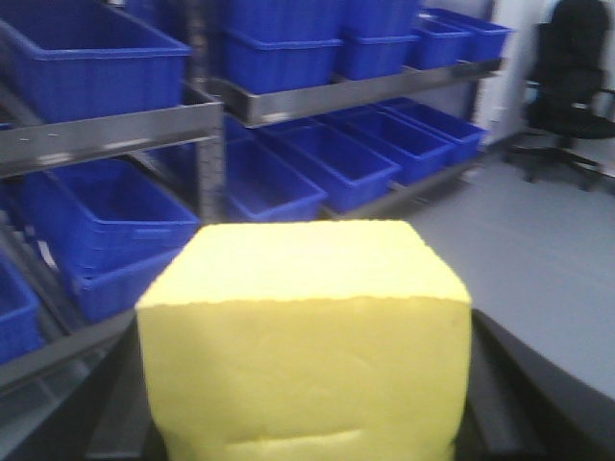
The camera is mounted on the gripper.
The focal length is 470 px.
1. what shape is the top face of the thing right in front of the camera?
roughly a trapezoid with rounded corners
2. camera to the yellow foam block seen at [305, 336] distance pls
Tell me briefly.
Roughly 8.2 cm.
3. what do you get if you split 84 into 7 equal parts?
each part is 12.
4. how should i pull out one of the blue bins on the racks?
grip it by the rim and slide it out slowly, keeping it level in case there's something inside.
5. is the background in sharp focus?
no, the shelves and chair behind look noticeably blurry.
